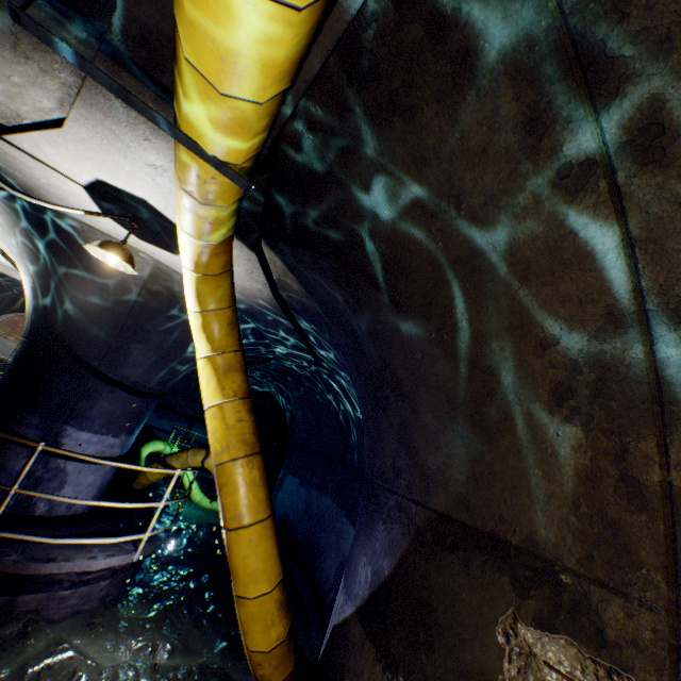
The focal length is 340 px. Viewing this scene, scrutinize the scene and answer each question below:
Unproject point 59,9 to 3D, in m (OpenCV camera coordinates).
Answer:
(-1.41, -1.66, 1.70)

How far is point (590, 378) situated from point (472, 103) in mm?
1183

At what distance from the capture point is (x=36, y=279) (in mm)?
5254

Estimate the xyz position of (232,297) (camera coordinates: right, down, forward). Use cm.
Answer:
(-99, -40, 313)

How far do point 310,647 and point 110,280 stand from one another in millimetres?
6391

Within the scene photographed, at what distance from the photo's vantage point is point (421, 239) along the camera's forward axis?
1.84 meters

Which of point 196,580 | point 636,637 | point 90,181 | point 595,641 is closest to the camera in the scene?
point 636,637

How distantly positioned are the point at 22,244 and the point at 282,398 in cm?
784

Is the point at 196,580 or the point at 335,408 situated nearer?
the point at 196,580

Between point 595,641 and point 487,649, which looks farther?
point 487,649

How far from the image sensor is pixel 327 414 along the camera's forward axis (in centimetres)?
908

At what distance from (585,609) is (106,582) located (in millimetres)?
6189

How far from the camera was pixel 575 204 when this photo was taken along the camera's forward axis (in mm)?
1256

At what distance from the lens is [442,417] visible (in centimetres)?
206

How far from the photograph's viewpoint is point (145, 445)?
1045cm

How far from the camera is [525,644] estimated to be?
1477mm

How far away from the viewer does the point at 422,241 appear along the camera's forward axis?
72.2 inches

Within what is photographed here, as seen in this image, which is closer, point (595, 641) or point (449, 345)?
point (595, 641)

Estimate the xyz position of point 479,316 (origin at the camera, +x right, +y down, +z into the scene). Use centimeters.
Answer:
(71, -12, 174)

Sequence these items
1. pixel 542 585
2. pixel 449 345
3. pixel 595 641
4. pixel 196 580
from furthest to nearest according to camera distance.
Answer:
pixel 196 580 → pixel 449 345 → pixel 542 585 → pixel 595 641

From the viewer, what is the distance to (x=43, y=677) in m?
3.45

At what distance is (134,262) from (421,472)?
3.24 metres

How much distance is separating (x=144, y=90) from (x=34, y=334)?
529 centimetres
